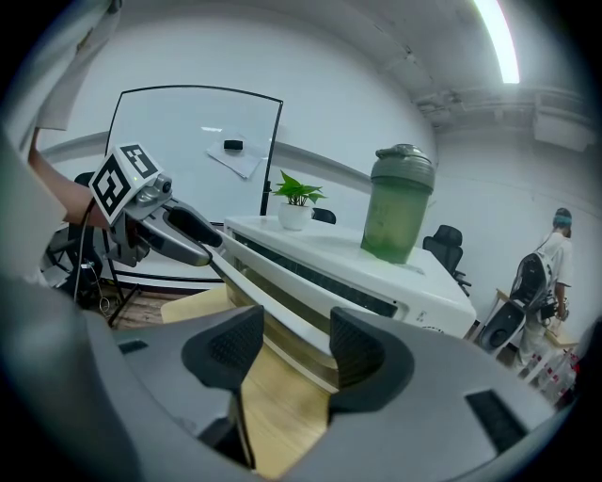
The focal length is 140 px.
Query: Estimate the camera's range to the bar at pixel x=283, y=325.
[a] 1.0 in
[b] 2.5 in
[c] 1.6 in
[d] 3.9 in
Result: d
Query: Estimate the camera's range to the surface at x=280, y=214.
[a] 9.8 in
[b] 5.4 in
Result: a
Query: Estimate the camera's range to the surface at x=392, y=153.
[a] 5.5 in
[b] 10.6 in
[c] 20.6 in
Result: a
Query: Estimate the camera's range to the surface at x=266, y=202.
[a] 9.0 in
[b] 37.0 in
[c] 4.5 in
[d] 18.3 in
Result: b
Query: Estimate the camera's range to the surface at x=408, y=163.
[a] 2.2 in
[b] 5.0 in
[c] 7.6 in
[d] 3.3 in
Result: b
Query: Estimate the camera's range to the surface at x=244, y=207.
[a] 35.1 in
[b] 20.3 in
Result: a
